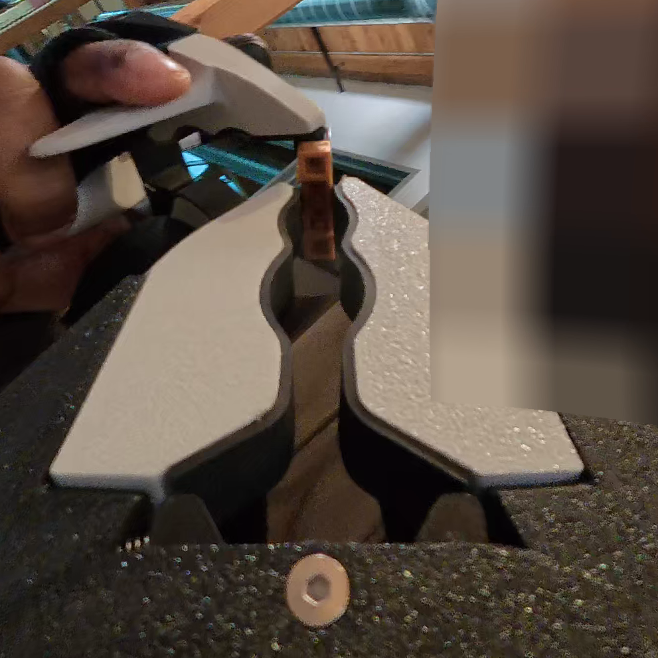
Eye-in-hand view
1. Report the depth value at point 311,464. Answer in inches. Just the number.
10.2
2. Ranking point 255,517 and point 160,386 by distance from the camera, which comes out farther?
point 255,517
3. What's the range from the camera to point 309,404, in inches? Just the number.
11.0
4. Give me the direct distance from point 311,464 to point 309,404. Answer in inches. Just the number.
1.2
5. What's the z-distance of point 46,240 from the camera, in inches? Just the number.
6.1
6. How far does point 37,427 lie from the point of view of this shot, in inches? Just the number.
2.8
